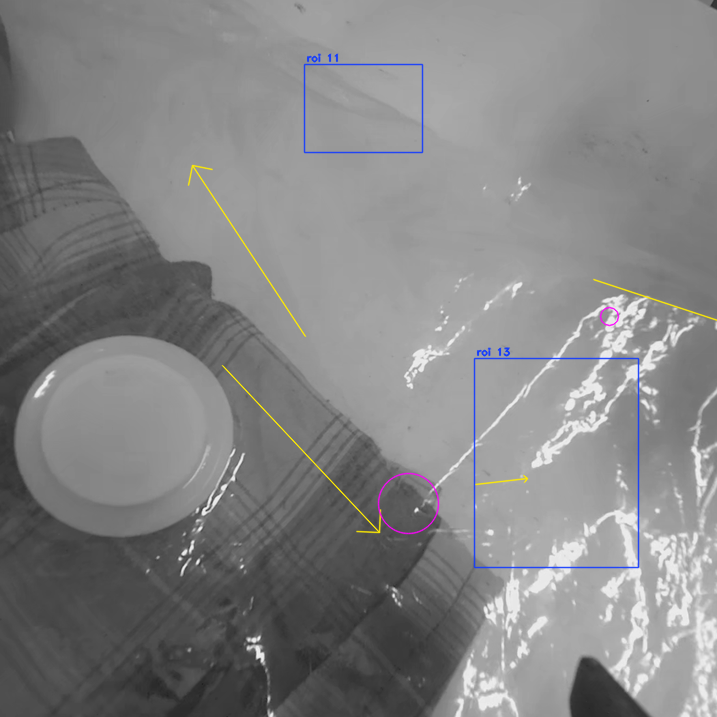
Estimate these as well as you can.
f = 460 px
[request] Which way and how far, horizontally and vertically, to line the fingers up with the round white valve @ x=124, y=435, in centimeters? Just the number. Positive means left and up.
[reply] 7.4, 1.5
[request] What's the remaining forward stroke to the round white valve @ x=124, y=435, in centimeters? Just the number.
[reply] 5.8
